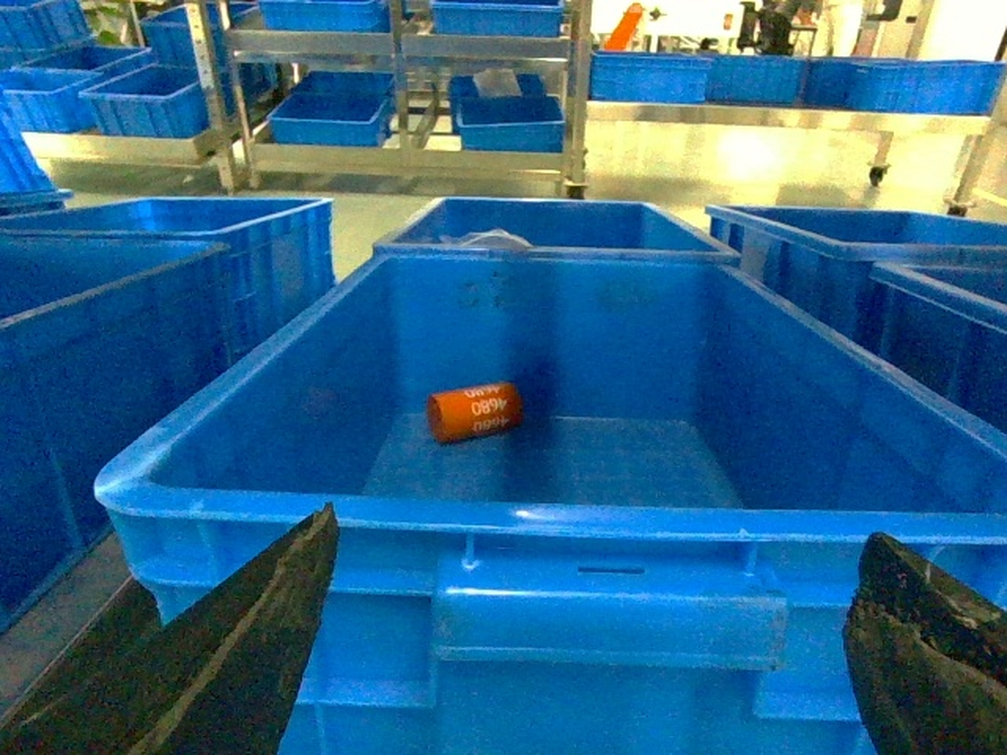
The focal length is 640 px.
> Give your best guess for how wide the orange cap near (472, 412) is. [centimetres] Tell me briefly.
Around 4.6 cm across.
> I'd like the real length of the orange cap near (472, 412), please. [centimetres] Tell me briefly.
Probably 8.6 cm.
